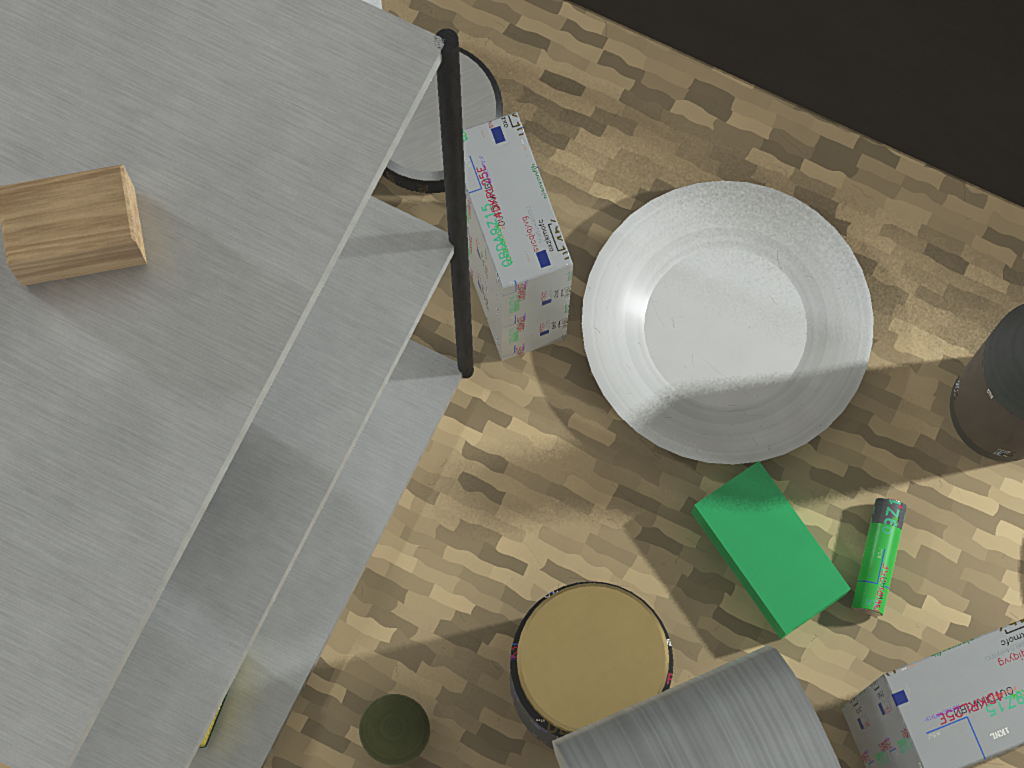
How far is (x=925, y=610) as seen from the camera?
1.537m

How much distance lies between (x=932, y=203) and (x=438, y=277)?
421 millimetres

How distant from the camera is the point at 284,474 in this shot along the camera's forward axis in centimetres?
125.8

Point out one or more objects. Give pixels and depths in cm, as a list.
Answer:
- ball [394, 729]: 148.1 cm
- plate [727, 322]: 156.8 cm

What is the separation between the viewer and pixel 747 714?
115.7 centimetres

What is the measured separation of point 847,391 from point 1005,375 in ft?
0.452

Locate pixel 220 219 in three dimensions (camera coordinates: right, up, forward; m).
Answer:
(-0.108, 0.061, 0.997)

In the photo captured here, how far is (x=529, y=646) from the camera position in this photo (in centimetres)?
141.7

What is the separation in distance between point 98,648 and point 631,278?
0.661 m

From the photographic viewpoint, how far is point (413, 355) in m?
1.555

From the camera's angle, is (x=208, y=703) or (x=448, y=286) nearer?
(x=208, y=703)

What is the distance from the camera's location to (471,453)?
1.555m

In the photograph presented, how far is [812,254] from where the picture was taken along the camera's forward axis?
1.569 m

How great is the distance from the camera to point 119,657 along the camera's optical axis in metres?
0.962

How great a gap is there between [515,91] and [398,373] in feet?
0.616

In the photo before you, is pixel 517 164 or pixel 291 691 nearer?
pixel 517 164

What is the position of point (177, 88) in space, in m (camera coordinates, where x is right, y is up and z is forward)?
(-0.125, 0.111, 1.007)

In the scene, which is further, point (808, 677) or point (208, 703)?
point (808, 677)
